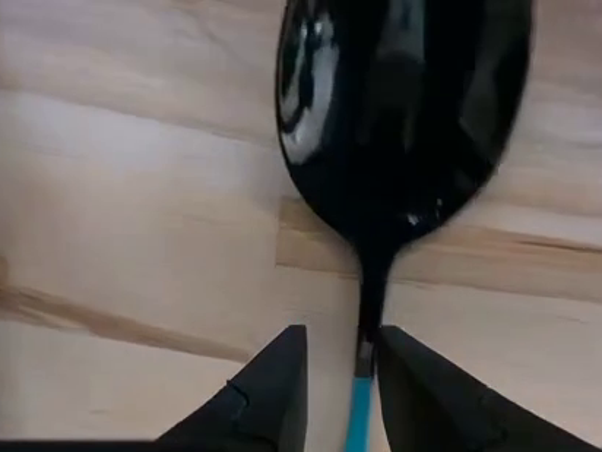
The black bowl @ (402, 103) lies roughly 5.5 cm from the fingertips.
